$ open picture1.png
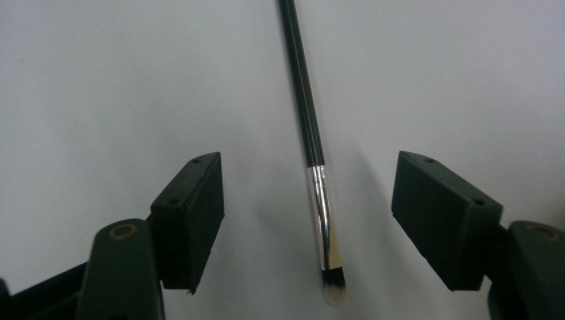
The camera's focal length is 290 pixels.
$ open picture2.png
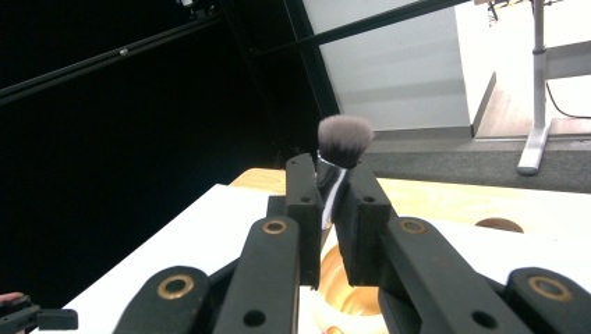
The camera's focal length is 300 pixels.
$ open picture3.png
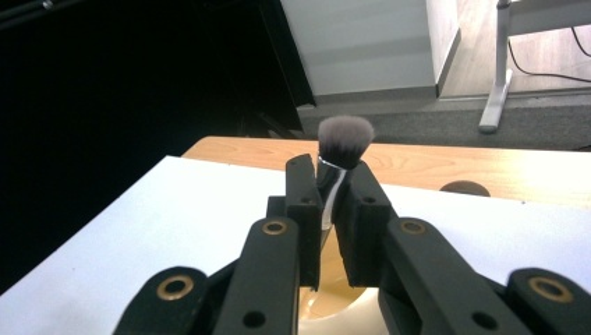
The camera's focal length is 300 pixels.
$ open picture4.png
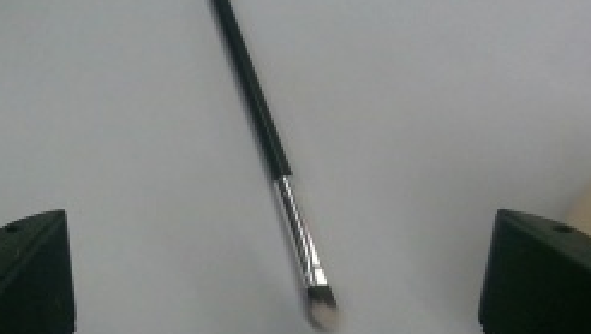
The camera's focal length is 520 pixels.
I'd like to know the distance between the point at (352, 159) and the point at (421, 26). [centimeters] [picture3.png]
156.9 cm.
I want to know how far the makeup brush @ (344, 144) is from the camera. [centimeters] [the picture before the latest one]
7.9 cm.
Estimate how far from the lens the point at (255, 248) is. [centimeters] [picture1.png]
12.0 cm.
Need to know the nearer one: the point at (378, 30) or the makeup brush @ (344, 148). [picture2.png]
The makeup brush @ (344, 148).
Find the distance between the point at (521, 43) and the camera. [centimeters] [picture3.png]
166.8 cm.
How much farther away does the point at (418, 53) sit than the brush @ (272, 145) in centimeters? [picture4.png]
3.3 cm.
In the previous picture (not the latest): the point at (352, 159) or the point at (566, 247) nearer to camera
The point at (352, 159).
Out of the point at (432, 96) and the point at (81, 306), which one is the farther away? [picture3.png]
The point at (432, 96).
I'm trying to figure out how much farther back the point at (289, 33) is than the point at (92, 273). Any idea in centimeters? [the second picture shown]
24.1 cm.
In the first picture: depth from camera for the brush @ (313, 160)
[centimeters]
12.2 cm.
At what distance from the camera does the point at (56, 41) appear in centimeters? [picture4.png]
21.4 cm.
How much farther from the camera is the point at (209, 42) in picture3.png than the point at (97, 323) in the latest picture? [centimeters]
122.1 cm.
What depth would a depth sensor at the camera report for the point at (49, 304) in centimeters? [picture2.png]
100.0 cm.
